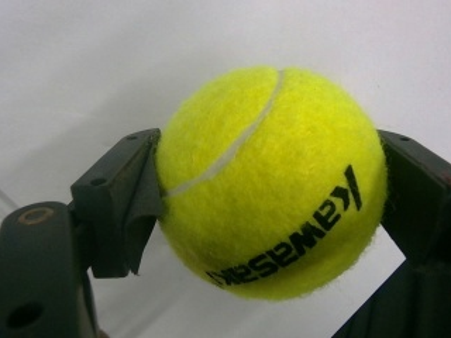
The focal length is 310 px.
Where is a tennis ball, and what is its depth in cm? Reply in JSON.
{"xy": [269, 159], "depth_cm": 6.0}
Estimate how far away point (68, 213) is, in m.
0.064
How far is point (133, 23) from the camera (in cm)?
14.5
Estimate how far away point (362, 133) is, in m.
0.070
